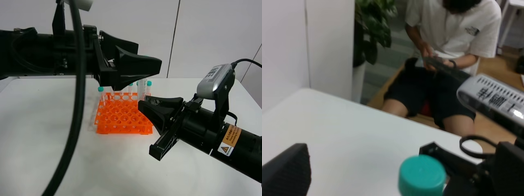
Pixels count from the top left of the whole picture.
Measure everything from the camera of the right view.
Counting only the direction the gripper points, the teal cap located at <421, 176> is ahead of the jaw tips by 1.3 cm.
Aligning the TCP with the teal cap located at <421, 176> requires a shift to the right.
